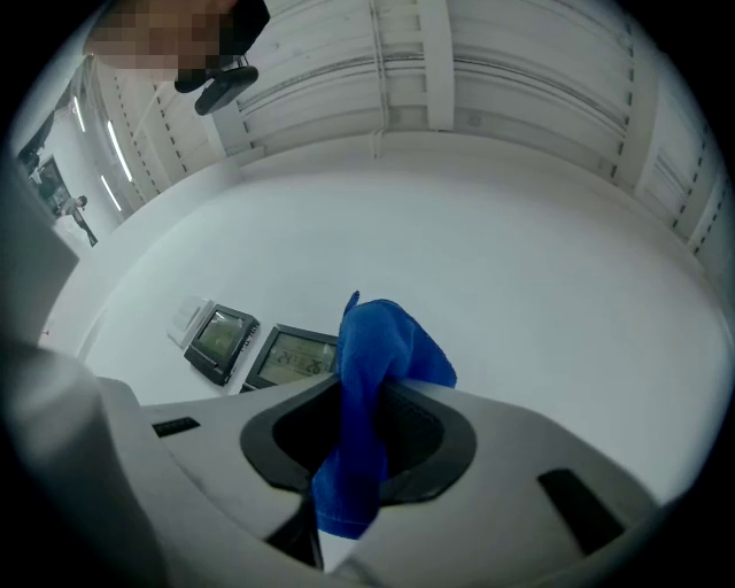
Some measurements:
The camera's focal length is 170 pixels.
Say which is more distant from the camera: point <252, 368> or point <442, 223>. -> Point <442, 223>.
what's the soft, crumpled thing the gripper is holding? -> it looks like a piece of blue cloth.
Does point <322, 363> fall at a range of less than 90 millimetres from the camera? Write 1 for yes and 0 for no. -> 0
Please report the distance between the lens and the blue cloth @ <370, 380>. Measure in millimeters. -> 95 millimetres.
How far is point <489, 257> from where the picture was taken in millimeters? -> 211 millimetres.
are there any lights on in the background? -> yes, there are some bright strip lights on at the upper left.
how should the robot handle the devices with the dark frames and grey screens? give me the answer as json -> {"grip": "gentle, by the frame edges", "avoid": "pressing on the screen", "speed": "slow"}
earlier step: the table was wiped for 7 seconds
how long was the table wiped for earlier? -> 7 seconds
